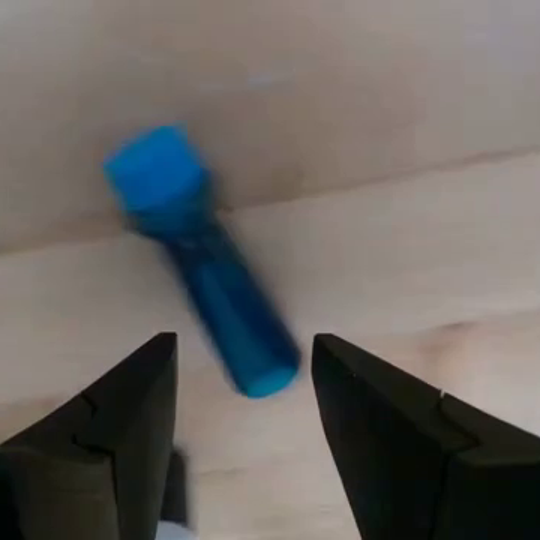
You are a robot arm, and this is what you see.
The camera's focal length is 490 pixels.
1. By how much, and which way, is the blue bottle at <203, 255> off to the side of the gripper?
0.010 m left
